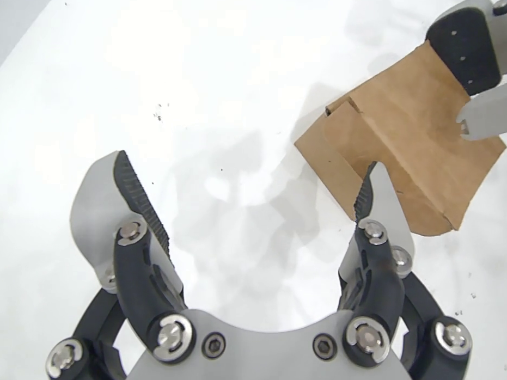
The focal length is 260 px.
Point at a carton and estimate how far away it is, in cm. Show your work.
Position in the image: (397, 148)
Edges: (357, 86), (459, 225)
Apparent span = √((459 − 357)² + (225 − 86)²) = 172 px
Physical span ≈ 8.4 cm
Distance from the camera = focal length × physical span / apparent span = 260 × 8.4 / 172 = 12.7 cm
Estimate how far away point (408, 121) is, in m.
0.13
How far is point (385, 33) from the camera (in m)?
0.24
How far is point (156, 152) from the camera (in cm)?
20.3
